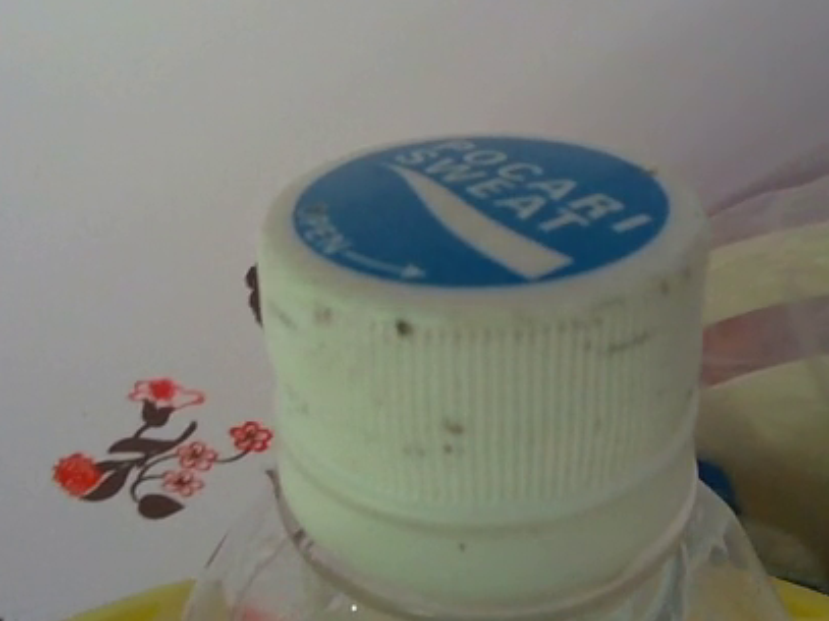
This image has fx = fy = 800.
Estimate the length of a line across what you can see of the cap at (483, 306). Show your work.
Actual size ≈ 4.7 cm
Edge pixels: (483, 137), (483, 605)
Size in pixels = 605 - 137 = 468 px
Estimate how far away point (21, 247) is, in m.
0.330
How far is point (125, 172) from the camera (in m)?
0.311
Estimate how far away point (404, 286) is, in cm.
6.1
